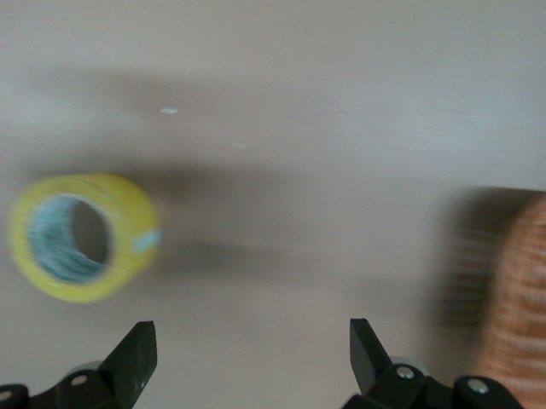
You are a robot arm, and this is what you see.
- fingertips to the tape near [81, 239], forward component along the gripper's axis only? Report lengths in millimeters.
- About 141 millimeters.
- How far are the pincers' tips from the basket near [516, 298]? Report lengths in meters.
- About 0.182 meters.
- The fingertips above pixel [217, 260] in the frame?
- No.
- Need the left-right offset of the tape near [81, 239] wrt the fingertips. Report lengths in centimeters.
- Left by 16.5 centimeters.
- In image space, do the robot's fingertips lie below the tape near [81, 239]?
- Yes.
